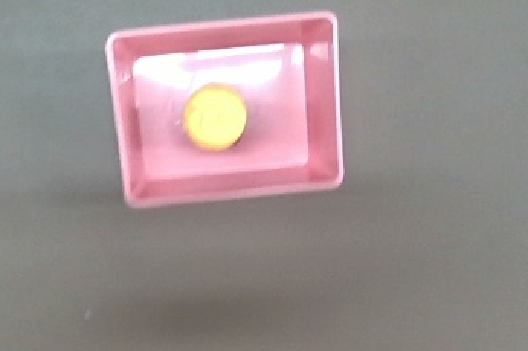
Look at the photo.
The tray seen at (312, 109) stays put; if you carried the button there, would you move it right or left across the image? Right.
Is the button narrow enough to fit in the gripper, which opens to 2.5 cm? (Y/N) N.
